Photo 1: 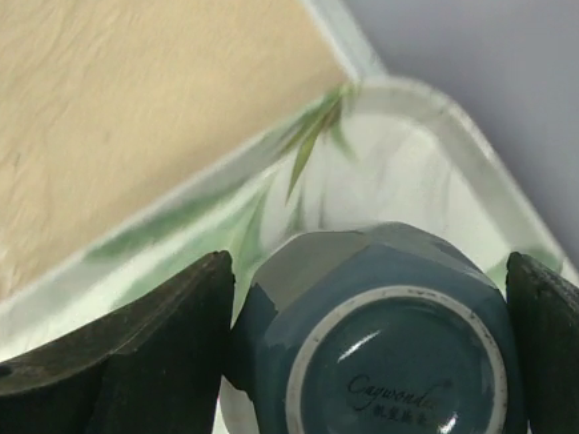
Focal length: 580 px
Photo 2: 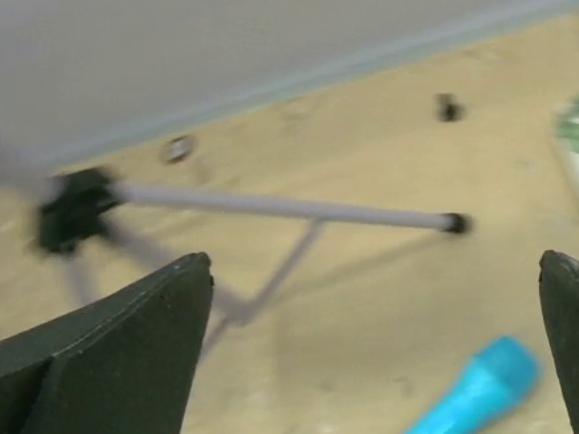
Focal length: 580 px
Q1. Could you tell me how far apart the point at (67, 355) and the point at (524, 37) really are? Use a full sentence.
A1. The segment joining the point at (67, 355) and the point at (524, 37) has a length of 62.4 cm.

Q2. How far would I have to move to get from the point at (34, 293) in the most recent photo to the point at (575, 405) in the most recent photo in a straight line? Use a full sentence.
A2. A straight line from the point at (34, 293) in the most recent photo to the point at (575, 405) in the most recent photo would be 73.0 cm long.

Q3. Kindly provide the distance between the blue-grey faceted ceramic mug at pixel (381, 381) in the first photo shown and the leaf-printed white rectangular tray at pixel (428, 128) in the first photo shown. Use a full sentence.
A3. The leaf-printed white rectangular tray at pixel (428, 128) in the first photo shown lies at a distance from the blue-grey faceted ceramic mug at pixel (381, 381) in the first photo shown of about 15.1 cm.

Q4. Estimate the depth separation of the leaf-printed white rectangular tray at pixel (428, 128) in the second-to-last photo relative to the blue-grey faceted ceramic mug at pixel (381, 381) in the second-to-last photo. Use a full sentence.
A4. The leaf-printed white rectangular tray at pixel (428, 128) in the second-to-last photo sits deeper in the scene than the blue-grey faceted ceramic mug at pixel (381, 381) in the second-to-last photo, by 13.0 cm.

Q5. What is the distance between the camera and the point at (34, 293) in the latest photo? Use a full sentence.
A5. The point at (34, 293) in the latest photo is at a depth of 74.8 cm.

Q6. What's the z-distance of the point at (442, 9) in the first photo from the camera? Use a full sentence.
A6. The point at (442, 9) in the first photo lies at roughly 22.7 cm from the camera.

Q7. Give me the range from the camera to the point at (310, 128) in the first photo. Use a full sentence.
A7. The point at (310, 128) in the first photo appears at a camera distance of 23.0 cm.

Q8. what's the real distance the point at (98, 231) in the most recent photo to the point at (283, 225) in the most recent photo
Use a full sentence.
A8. In the real scene, the point at (98, 231) in the most recent photo and the point at (283, 225) in the most recent photo are separated by 27.3 cm, point to point.

